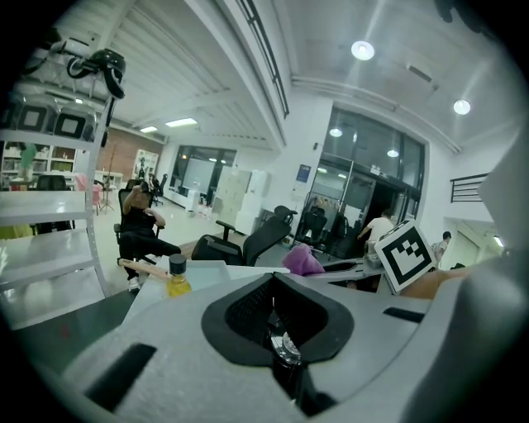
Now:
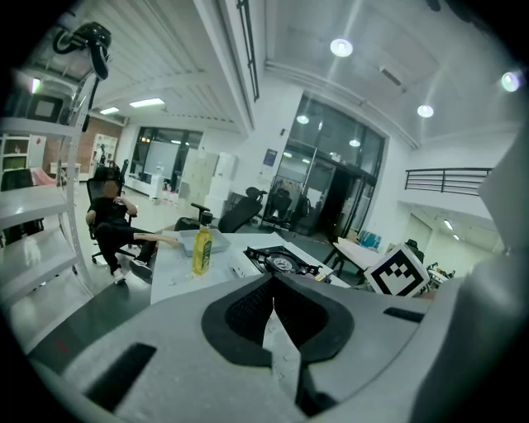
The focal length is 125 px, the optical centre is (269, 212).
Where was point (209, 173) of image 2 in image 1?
[242, 189]
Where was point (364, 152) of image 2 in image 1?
[405, 162]
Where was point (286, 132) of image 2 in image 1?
[319, 146]
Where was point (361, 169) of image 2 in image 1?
[403, 182]
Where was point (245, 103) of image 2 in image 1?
[275, 119]
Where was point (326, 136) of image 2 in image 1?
[362, 148]
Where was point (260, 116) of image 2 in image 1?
[292, 131]
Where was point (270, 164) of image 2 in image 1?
[304, 180]
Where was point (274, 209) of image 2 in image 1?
[308, 229]
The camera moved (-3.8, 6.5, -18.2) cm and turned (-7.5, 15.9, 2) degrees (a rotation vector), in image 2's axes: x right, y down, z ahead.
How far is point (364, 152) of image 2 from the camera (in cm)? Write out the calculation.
In image 1: (405, 162)
Lens distortion: too large to triangulate
Depth ≈ 362.1 cm
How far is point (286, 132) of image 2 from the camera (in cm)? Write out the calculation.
In image 1: (319, 146)
Lens distortion: too large to triangulate
Depth ≈ 319.6 cm
